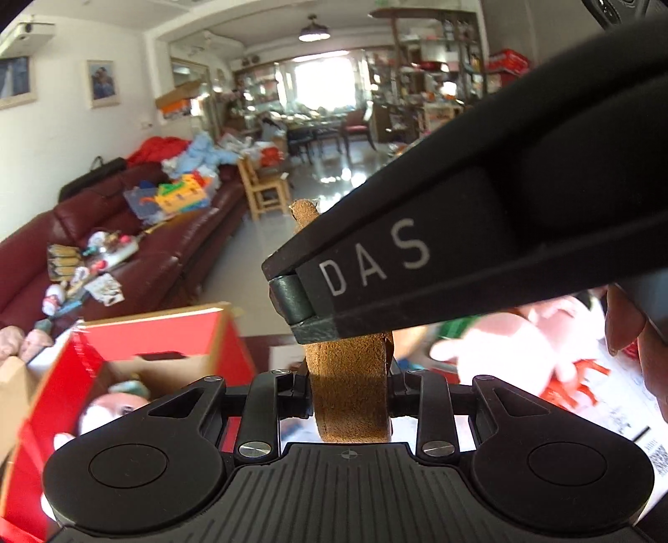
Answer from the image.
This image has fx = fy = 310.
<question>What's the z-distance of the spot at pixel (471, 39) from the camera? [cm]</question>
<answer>About 238.1 centimetres.</answer>
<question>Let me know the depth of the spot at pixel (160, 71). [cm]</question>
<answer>I'd say 235.1 centimetres.</answer>
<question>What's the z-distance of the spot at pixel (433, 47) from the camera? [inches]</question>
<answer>99.7 inches, roughly.</answer>
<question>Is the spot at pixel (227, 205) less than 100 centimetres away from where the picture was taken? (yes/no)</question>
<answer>no</answer>
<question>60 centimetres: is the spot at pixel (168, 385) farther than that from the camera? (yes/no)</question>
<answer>no</answer>
